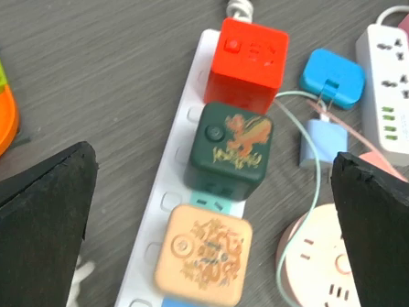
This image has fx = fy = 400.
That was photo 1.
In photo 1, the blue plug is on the right.
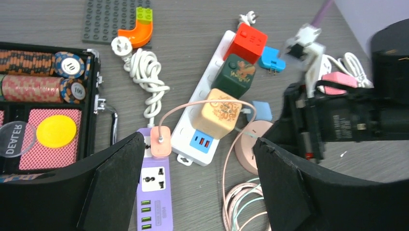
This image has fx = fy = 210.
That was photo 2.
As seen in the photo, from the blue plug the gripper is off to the left.
